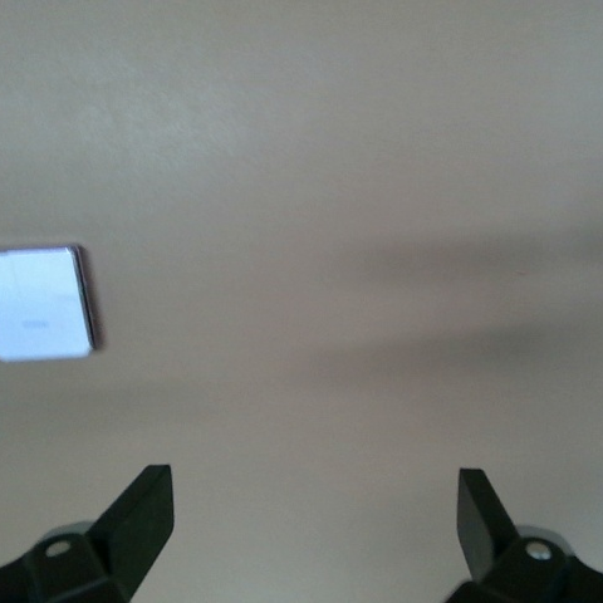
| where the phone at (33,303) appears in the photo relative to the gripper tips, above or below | Above |
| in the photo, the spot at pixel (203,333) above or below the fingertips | Above |
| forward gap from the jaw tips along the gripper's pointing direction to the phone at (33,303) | 0.221 meters |
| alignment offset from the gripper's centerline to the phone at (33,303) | Left 0.237 meters, up 0.035 meters |
